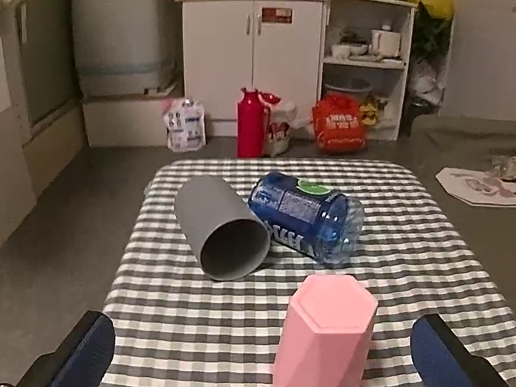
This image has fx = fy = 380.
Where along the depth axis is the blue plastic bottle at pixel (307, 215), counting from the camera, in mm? 362 millimetres
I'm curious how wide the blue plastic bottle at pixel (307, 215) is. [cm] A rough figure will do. 7 centimetres
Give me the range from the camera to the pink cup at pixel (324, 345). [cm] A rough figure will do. 20 centimetres
